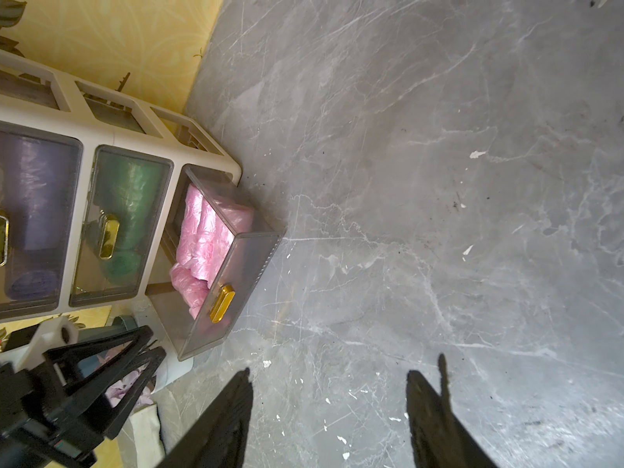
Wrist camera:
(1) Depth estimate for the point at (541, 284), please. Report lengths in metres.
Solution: 0.169 m
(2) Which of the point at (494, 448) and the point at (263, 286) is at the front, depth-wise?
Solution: the point at (494, 448)
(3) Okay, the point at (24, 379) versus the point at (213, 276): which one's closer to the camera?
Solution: the point at (24, 379)
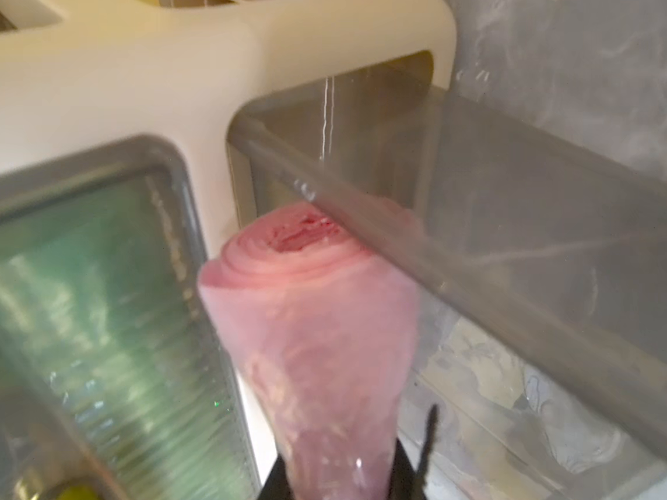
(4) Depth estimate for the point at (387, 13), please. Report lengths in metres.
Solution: 0.097 m
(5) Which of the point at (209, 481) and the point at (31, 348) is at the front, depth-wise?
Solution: the point at (31, 348)
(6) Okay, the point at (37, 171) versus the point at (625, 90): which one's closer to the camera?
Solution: the point at (37, 171)
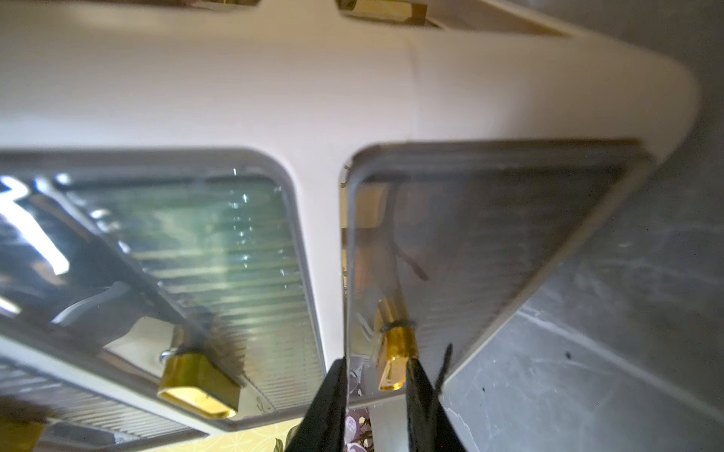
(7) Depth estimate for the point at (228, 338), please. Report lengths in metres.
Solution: 0.081 m
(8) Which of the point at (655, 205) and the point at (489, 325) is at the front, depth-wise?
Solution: the point at (655, 205)
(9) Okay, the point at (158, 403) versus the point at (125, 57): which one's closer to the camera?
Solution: the point at (125, 57)
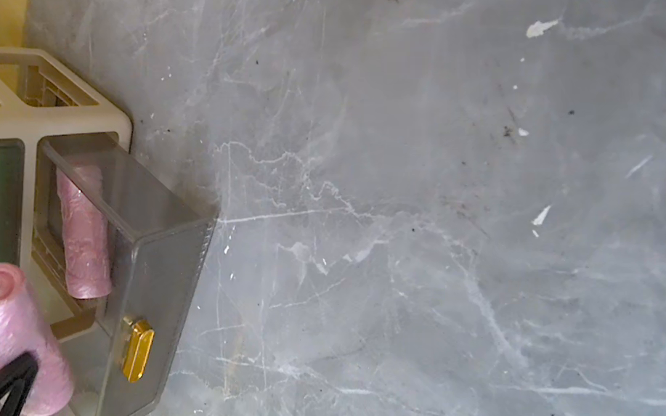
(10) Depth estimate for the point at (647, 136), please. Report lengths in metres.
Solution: 0.200 m
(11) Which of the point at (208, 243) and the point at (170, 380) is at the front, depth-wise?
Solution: the point at (208, 243)
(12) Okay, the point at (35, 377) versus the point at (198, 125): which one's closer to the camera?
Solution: the point at (35, 377)
